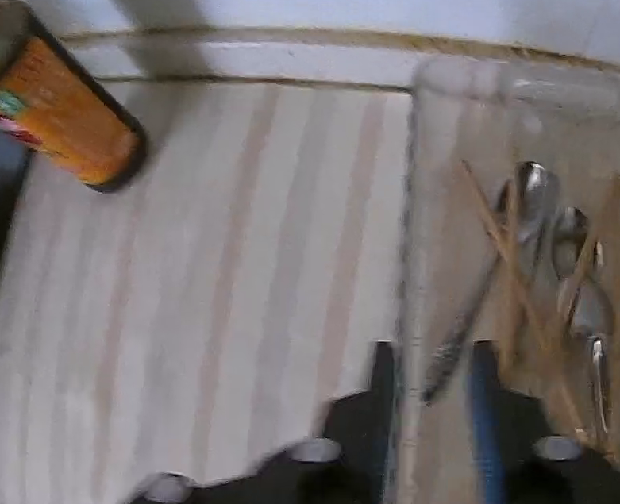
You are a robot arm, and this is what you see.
[request] Who is nearer to the camera, the surface at (234, 396) or the sauce bottle at (25, 86)?
[reply] sauce bottle at (25, 86)
[request] ok so the surface at (600, 348) and the striped counter at (183, 262), which one is further away from the camera in this shot
[reply] striped counter at (183, 262)
[request] What's the z-distance of the surface at (235, 299) from the camera (centimeters)?
[reply] 31.0
[request] does the surface at (150, 209) sit closer to the lens than the surface at (574, 310) does
(Y/N)
[reply] N
[request] How far would I have to move to get from the surface at (600, 348) to the surface at (234, 396) in a straight line (centimeters)?
[reply] 22.8
[request] Depth of the surface at (196, 211) from the viewer (centimeters)?
[reply] 33.0
[request] does the surface at (480, 335) exceed 20 cm in distance from the camera
(Y/N)
[reply] Y
